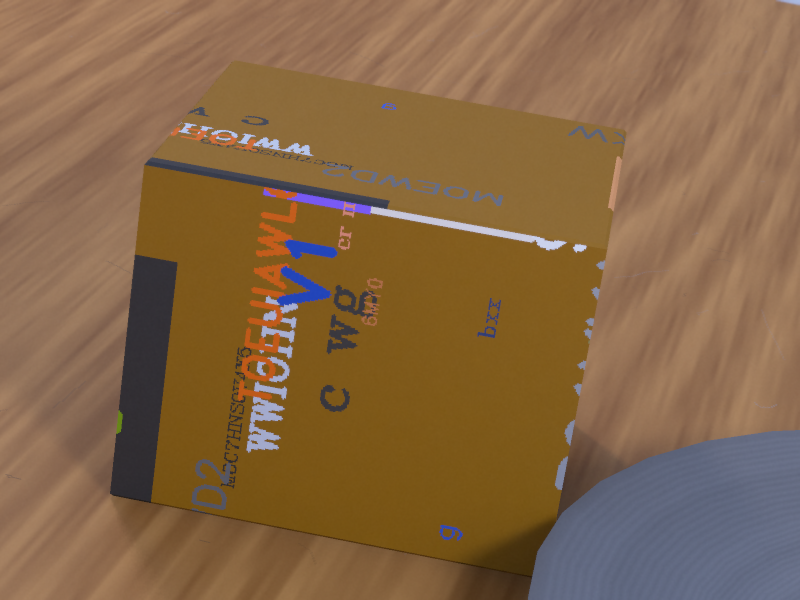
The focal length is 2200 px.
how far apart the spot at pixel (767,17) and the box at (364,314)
approximately 25.1 inches

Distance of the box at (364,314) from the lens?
approximately 19.7 inches

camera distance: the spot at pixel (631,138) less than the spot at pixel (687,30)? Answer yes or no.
yes

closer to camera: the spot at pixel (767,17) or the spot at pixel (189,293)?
the spot at pixel (189,293)

